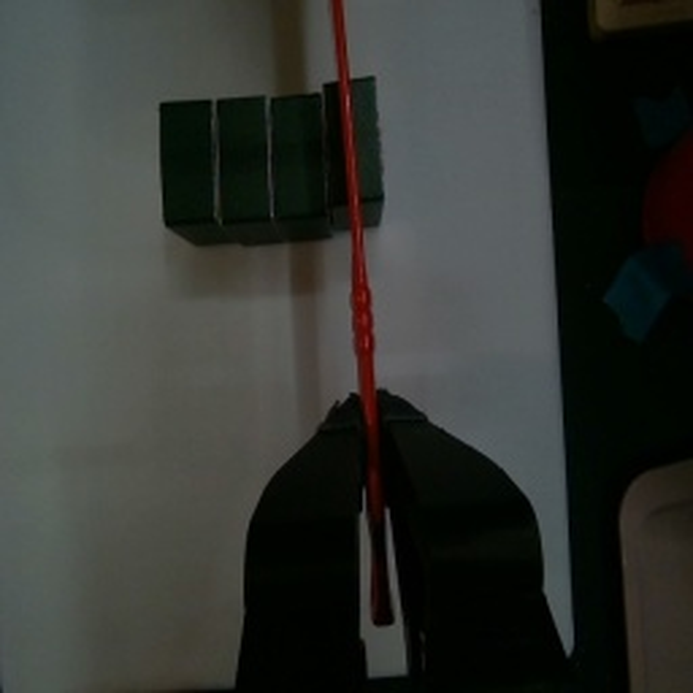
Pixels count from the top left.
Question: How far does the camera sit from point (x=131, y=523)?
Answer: 20.4 cm

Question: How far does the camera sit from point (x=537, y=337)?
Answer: 20.3 cm

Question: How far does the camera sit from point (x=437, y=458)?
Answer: 8.7 cm

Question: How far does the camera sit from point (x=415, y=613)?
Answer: 10.2 cm

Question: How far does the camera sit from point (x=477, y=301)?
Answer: 20.4 cm

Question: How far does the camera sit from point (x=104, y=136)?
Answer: 20.6 cm

